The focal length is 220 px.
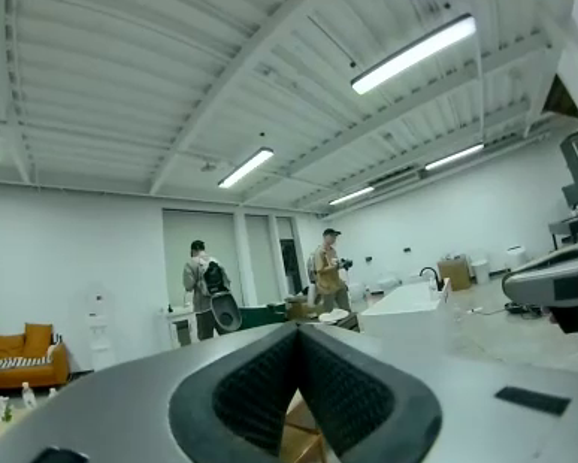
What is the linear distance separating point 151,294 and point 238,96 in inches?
122.02

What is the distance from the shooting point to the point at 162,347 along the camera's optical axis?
3069 millimetres

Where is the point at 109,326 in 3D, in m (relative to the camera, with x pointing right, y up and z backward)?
(-2.475, -1.351, -2.563)

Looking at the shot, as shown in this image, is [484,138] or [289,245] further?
[289,245]

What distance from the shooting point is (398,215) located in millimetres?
4934

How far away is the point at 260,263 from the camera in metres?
4.954

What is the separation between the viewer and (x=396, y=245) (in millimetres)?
4983

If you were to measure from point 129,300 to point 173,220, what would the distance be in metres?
1.570

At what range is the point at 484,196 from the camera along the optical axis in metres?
3.793

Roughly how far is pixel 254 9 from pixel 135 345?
416.9 cm

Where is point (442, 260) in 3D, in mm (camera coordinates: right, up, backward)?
(3288, -666, -4281)

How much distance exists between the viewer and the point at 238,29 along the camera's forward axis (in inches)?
50.88

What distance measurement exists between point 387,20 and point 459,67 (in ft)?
4.103

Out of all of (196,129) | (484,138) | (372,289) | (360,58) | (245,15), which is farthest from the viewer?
(372,289)

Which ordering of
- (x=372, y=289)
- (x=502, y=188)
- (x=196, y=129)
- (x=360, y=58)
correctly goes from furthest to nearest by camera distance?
1. (x=372, y=289)
2. (x=502, y=188)
3. (x=196, y=129)
4. (x=360, y=58)

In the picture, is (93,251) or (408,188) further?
(408,188)

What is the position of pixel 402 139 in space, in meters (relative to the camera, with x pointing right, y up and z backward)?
(1.918, 1.536, -3.375)

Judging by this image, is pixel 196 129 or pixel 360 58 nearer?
pixel 360 58

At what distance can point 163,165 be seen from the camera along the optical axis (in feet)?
9.155

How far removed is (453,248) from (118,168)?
20.762 feet

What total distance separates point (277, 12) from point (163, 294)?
12.625ft

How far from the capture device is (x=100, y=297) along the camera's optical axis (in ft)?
8.179

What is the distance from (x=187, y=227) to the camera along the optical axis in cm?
399.1
